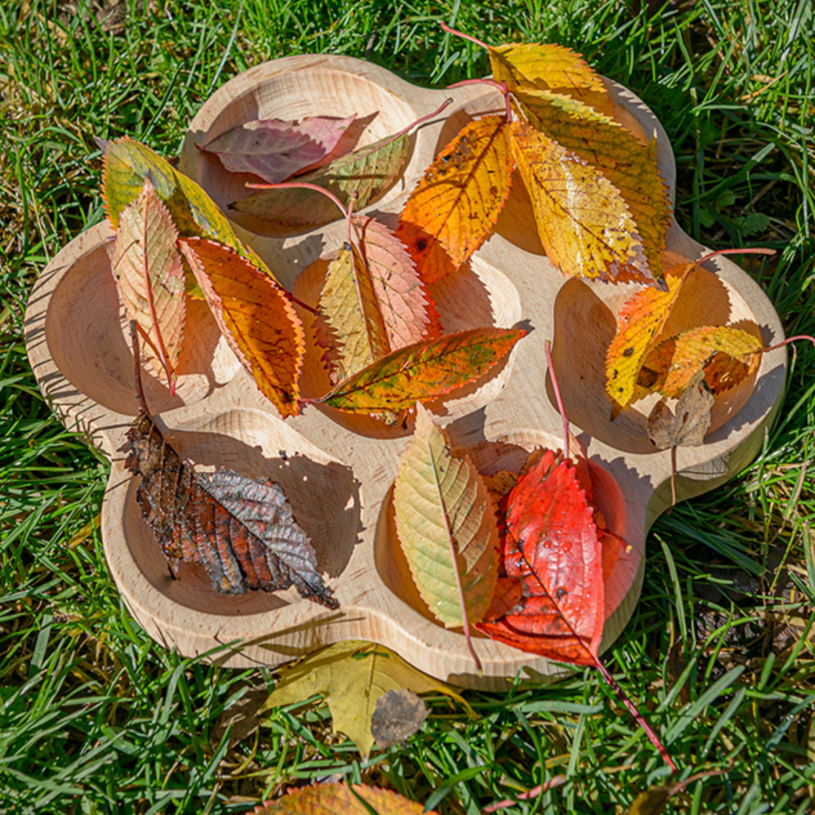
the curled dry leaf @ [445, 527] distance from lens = 40 centimeters.
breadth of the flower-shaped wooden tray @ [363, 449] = 29 centimeters.
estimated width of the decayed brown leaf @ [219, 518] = 5 centimeters.
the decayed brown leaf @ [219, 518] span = 10 centimeters.
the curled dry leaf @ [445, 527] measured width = 4 centimeters.
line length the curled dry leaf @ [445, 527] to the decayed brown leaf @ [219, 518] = 9 centimeters.
